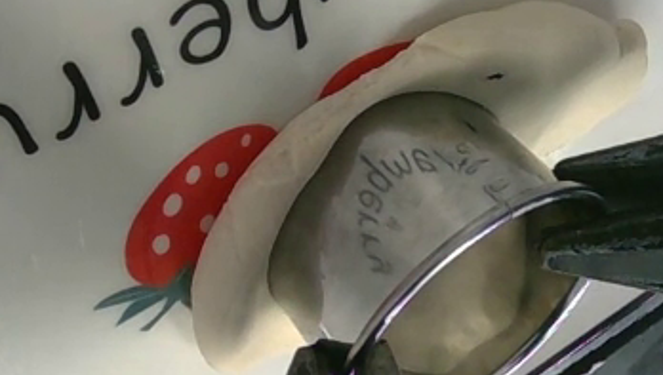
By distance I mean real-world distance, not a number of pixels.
Please give distance of the spot at pixel (395, 305) from the spot at pixel (193, 6). About 0.052 meters
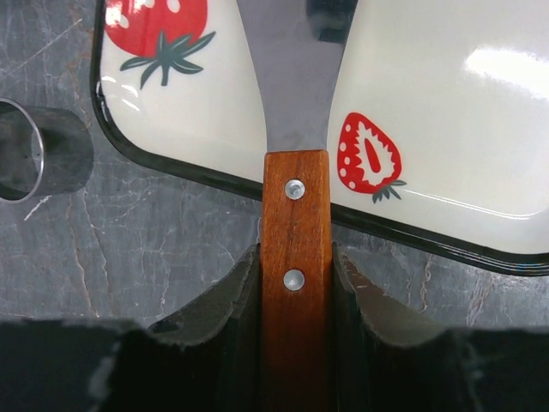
Please give distance of the spot at pixel (250, 393) from the spot at pixel (205, 282). About 0.143 meters
